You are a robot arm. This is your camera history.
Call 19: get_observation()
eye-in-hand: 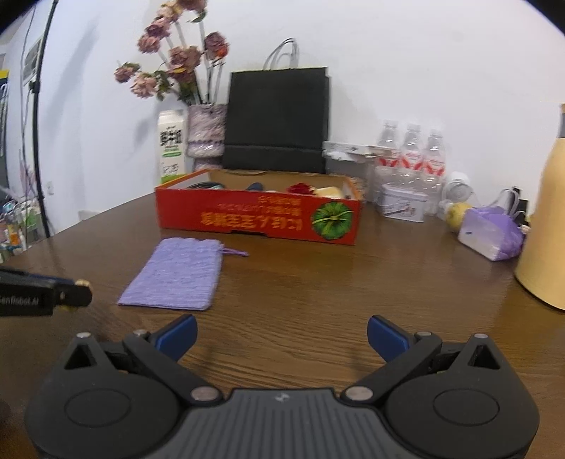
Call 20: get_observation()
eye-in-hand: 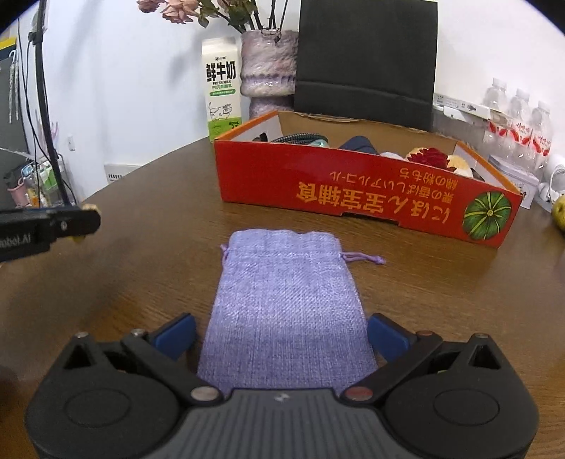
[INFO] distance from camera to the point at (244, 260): 189 mm.
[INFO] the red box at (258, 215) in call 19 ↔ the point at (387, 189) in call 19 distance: 311 mm.
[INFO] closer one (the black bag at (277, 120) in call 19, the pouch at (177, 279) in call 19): The pouch.
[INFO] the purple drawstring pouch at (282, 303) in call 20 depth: 161 mm.
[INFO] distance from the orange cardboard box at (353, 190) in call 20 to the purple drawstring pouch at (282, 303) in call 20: 133 mm.
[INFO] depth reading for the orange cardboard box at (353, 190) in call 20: 233 mm.
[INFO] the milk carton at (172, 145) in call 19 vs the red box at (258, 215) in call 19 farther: The milk carton.
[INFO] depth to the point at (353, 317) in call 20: 155 mm.
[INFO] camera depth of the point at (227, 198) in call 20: 277 mm.
